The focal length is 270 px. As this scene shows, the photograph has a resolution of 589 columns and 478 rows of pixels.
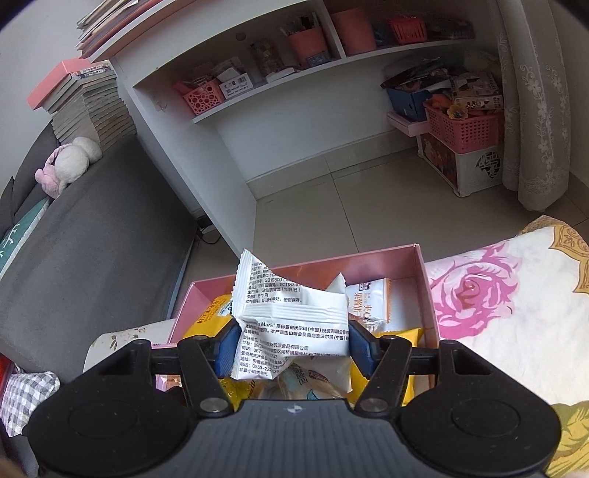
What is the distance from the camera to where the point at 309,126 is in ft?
3.014

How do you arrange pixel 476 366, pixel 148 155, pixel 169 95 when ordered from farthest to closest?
pixel 148 155 → pixel 169 95 → pixel 476 366

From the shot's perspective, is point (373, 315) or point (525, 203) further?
point (525, 203)

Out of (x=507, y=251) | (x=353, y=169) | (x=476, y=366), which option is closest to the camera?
(x=476, y=366)

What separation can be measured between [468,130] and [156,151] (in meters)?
1.005

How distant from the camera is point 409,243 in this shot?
0.689 m

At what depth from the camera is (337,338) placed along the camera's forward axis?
121 millimetres

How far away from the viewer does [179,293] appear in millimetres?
843

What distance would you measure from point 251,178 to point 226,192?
26.6 cm

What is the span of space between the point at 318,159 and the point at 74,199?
851 mm

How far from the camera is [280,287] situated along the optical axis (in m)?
0.131

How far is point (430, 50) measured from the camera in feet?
2.022

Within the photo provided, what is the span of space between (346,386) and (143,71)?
0.638 m

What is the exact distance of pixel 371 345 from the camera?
0.325 feet

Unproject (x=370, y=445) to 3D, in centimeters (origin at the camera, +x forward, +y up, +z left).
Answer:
(4.3, -3.6, -1.4)

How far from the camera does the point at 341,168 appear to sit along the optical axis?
3.418 feet

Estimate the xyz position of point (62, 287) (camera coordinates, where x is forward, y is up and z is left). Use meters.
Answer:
(0.419, -0.059, 0.496)

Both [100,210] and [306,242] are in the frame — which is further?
[306,242]

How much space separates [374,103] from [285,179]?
1.535 ft

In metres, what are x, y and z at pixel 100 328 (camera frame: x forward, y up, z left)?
(0.495, -0.156, 0.447)

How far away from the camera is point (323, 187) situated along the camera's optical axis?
3.307 feet

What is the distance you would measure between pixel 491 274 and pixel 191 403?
0.878 feet
